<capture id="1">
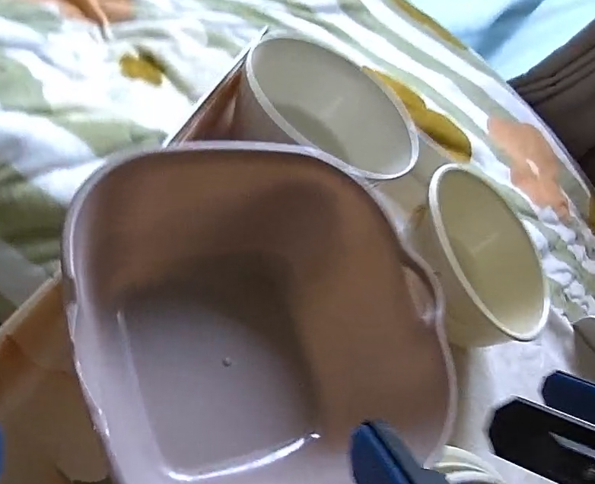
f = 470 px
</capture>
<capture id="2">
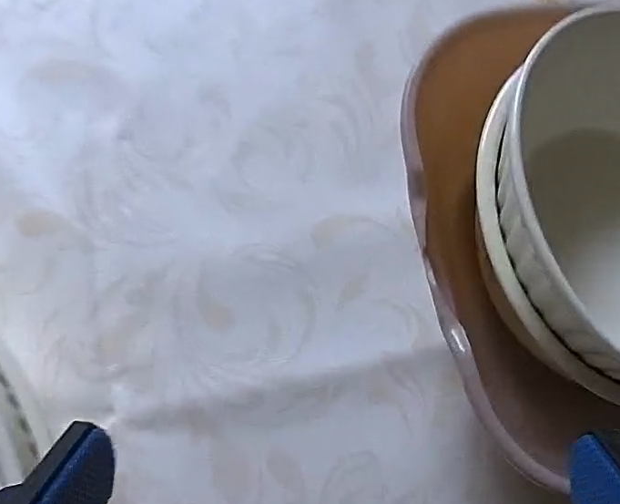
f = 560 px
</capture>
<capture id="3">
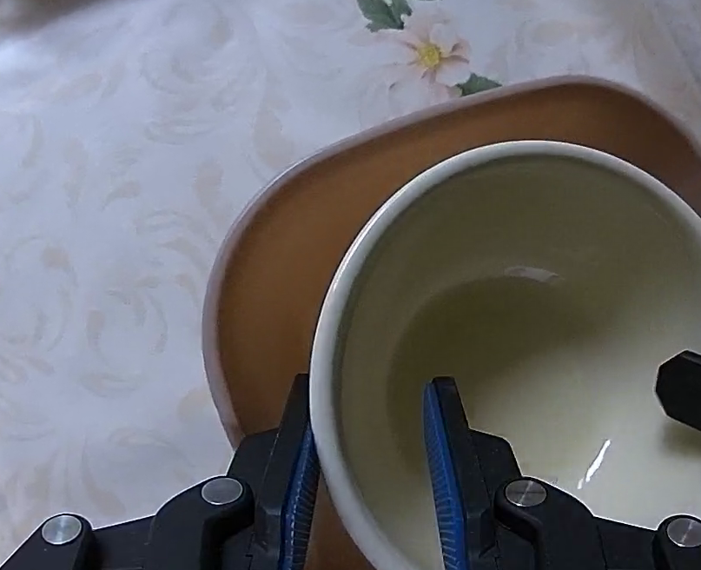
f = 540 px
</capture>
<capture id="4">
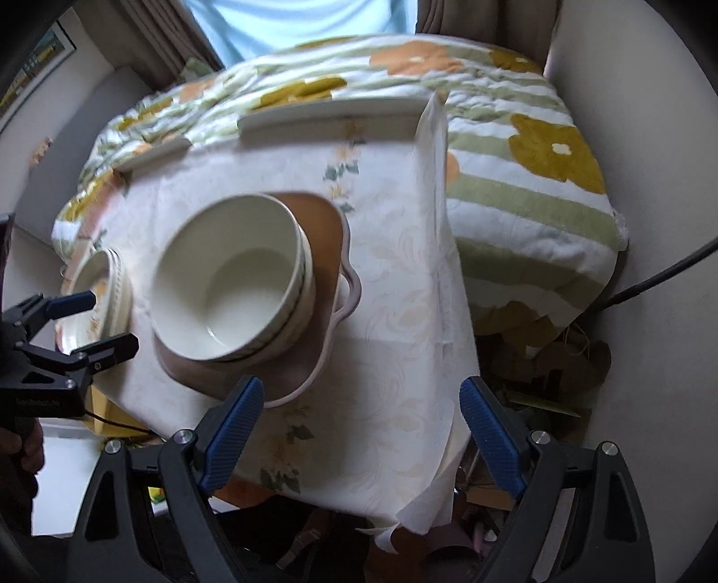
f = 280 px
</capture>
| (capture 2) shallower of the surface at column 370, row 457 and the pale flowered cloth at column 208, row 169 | the surface at column 370, row 457 |
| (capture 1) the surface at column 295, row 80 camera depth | 11 inches |
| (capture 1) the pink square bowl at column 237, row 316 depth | 9 inches |
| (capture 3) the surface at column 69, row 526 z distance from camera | 3 inches |
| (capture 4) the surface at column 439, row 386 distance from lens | 7 inches |
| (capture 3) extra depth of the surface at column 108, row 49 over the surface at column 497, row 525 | 4 inches |
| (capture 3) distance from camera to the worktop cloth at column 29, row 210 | 7 inches |
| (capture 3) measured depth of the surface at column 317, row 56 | 8 inches |
